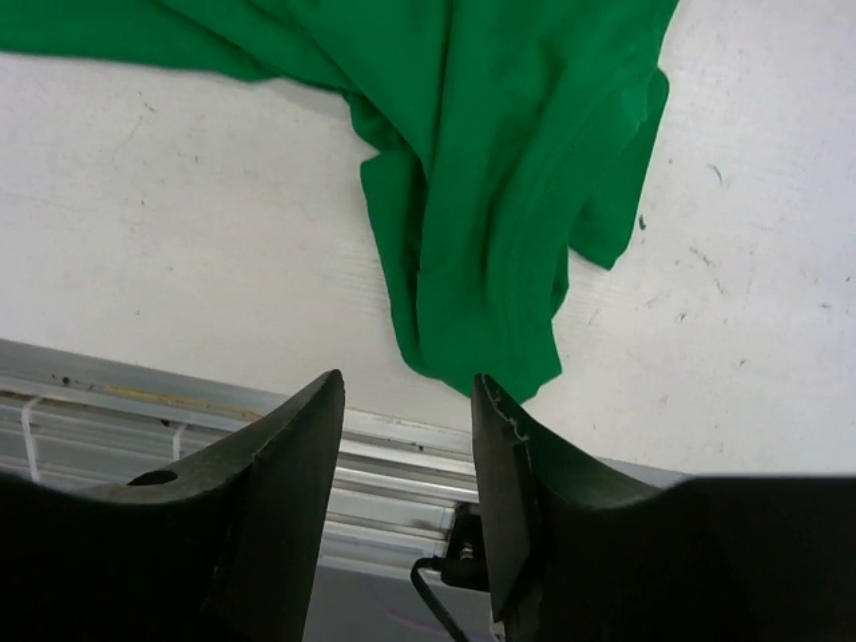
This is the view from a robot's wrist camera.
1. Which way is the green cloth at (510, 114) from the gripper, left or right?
Right
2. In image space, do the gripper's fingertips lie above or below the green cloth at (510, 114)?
Below
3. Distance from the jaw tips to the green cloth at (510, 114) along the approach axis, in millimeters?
154 mm
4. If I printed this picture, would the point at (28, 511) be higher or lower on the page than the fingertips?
Lower
